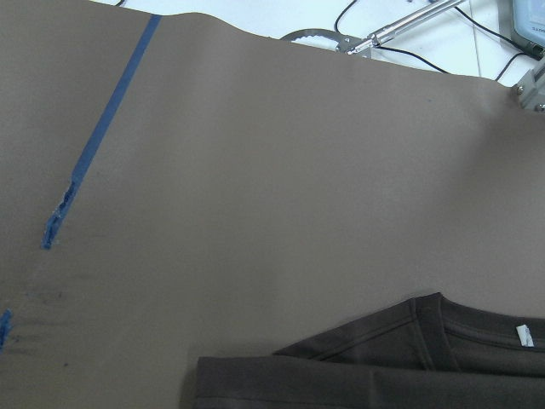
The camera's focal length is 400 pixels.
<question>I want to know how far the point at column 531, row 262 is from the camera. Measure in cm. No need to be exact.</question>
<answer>Approximately 31 cm.</answer>
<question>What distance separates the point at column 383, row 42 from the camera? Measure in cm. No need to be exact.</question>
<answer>It's 54 cm away.</answer>
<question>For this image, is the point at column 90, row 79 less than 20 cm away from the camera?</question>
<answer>No.</answer>
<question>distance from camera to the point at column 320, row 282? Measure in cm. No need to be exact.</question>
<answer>Estimated at 28 cm.</answer>
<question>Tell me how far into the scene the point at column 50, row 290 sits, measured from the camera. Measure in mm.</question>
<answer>Its depth is about 260 mm.</answer>
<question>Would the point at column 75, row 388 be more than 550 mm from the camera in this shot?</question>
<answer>No.</answer>
